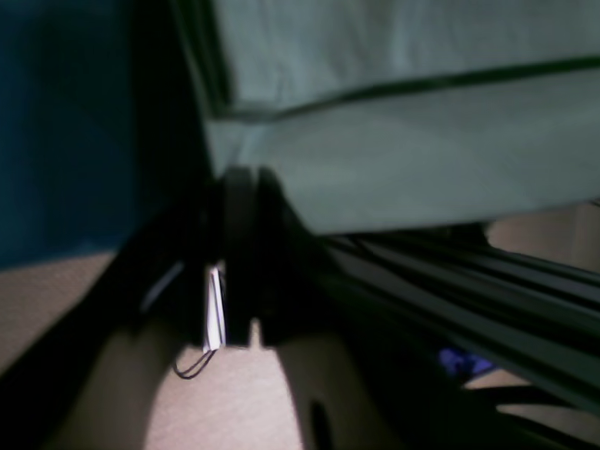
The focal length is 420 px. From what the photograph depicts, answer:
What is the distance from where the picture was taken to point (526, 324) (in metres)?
0.284

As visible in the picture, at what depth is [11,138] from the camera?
0.098 metres

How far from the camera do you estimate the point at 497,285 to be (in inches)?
11.76

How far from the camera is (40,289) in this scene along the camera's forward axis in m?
0.745

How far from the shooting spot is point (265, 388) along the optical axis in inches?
43.51

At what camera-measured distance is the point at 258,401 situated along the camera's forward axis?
1094 millimetres

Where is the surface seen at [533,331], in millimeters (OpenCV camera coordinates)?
(141, 66, 281)

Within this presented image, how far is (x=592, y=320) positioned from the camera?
0.255 metres

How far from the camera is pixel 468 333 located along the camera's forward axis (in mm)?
319

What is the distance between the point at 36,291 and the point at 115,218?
0.788 metres

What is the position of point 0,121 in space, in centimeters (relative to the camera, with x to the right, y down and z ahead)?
(-7.6, -2.7, 9.6)

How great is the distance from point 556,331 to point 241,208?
0.244 meters

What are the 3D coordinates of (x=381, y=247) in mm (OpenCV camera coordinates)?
(68, 20, 382)

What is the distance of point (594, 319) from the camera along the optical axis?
0.837 feet
